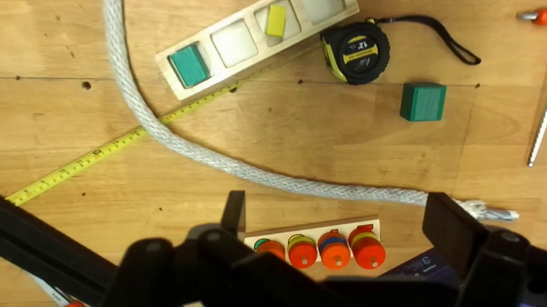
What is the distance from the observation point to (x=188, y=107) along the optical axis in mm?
386

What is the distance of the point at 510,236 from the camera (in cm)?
11.5

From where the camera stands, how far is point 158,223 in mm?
436

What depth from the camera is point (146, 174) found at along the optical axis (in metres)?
0.412

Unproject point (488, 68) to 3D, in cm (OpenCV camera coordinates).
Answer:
(24.9, -9.8, 39.2)

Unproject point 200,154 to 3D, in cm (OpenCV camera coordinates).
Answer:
(-8.4, 0.2, 38.9)

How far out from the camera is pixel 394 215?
454 mm

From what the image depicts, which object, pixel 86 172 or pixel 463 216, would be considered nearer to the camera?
pixel 463 216

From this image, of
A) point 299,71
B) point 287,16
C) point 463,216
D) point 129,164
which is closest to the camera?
point 463,216

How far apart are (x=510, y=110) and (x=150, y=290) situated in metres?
0.464

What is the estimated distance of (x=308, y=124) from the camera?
40.4 centimetres

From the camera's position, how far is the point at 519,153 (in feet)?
1.415

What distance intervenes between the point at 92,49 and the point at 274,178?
246 millimetres

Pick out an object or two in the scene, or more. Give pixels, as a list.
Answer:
- orange circle (272,249)

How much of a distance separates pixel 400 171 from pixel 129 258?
1.276 ft

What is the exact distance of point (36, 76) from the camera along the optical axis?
368 millimetres

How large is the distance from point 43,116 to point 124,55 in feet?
0.407

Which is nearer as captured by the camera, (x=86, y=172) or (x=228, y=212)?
(x=228, y=212)
